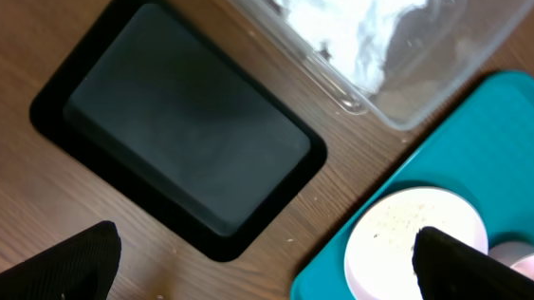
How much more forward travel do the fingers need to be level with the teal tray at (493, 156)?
27 cm.
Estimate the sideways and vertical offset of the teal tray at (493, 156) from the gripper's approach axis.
Right by 29 cm / down by 13 cm.
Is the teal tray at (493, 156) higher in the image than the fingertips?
Yes.
